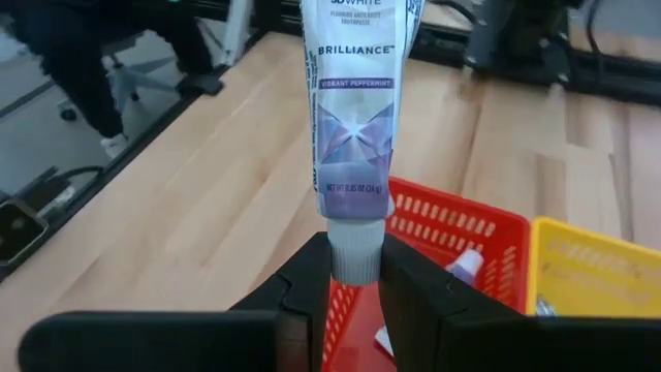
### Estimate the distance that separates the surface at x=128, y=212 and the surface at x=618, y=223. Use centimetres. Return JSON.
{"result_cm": 44.9}

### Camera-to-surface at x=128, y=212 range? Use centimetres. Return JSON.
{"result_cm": 31.6}

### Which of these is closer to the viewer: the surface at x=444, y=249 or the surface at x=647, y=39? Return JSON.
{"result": "surface at x=444, y=249"}

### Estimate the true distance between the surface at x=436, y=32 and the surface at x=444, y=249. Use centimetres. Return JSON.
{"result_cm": 34.5}

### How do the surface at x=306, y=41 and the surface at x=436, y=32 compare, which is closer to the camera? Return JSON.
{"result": "surface at x=306, y=41"}

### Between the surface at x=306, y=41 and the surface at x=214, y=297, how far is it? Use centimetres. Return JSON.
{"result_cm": 23.1}

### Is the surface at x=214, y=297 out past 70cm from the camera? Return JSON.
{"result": false}

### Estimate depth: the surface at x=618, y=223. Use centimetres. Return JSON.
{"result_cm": 29.6}

